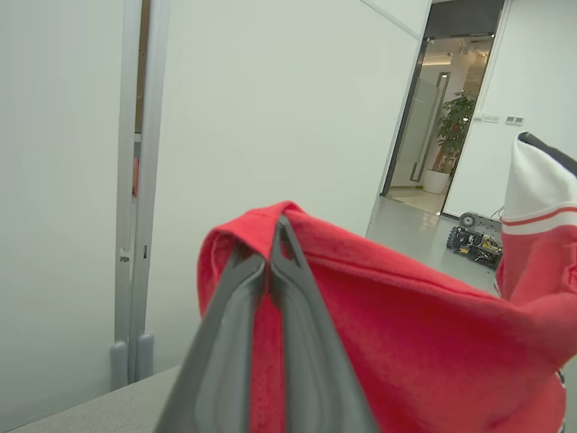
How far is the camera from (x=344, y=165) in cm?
111.7

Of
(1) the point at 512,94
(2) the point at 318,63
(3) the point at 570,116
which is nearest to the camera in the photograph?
(2) the point at 318,63

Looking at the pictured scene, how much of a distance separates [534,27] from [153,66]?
14.173 feet

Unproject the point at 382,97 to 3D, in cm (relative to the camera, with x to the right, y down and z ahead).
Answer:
(36.1, -46.3, 114.9)

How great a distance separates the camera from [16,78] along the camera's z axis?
414 millimetres

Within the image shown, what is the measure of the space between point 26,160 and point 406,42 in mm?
1280

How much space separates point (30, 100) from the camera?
438mm

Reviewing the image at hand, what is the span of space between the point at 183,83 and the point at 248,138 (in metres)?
0.224

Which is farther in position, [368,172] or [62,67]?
[368,172]

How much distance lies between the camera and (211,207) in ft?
2.551

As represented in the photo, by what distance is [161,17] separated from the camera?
0.541m

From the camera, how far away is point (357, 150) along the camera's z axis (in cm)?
115.0

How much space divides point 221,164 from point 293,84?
0.322m

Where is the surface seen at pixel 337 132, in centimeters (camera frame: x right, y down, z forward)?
(16.9, -29.7, 103.3)

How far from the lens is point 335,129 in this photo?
3.362 feet

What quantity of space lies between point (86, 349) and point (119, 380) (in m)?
0.144

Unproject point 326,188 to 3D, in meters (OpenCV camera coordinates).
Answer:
(0.138, -0.105, 1.091)

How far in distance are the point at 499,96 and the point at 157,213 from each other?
162.92 inches

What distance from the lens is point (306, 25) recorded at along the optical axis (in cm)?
80.0

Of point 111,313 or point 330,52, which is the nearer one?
point 111,313

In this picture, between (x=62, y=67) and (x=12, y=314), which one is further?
(x=12, y=314)

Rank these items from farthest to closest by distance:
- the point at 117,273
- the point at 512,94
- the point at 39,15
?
the point at 512,94 > the point at 117,273 > the point at 39,15

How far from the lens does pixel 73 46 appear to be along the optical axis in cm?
45.4
